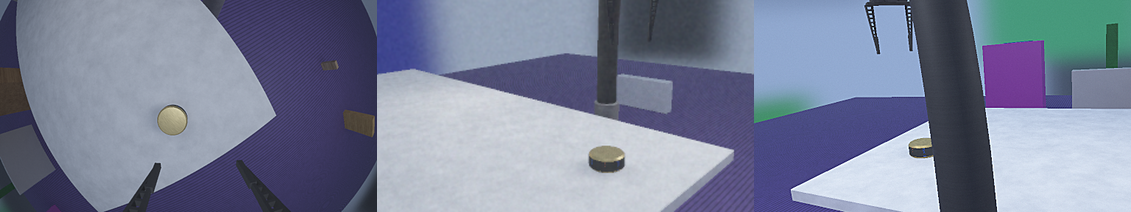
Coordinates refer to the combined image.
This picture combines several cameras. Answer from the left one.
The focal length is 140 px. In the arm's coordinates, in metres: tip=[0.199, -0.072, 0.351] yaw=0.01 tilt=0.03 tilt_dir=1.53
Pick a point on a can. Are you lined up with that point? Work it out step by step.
Can: pixel (172, 119)
Where the gripper would land: (192, 115)
Gap right in the picture ≈ -0.053 m
Gap up in the picture ≈ -0.004 m
Picture right, in the arm's axes = (cos(yaw), sin(yaw)) = (cos(0.01), sin(0.01)) = (1.000, 0.010)
Picture up, in the arm's axes = (-sin(yaw), cos(yaw)) = (-0.010, 1.000)
Move = gap right × picture right + gap up × picture up = -0.053 × (1.000, 0.010) + (-0.004) × (-0.010, 1.000) = (-0.053, -0.005) m
New position = tip + move = (0.199, -0.072) + (-0.053, -0.005) = (0.146, -0.077) m
Length of the move = √((-0.053)² + (-0.005)²) = 0.053 m
Lined up (within 0.02 m)? 0.053 ≥ 0.02, so no
